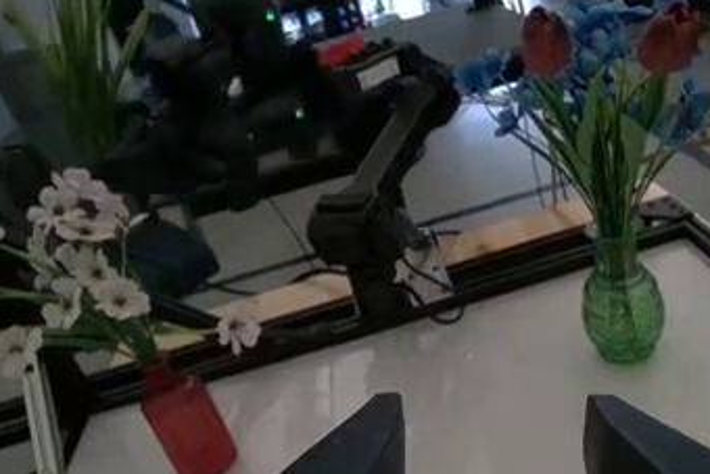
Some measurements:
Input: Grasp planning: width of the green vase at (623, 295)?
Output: 7.2 centimeters
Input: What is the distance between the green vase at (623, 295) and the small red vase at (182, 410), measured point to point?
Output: 40.4 centimeters
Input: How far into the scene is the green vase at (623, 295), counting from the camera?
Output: 60.6 centimeters
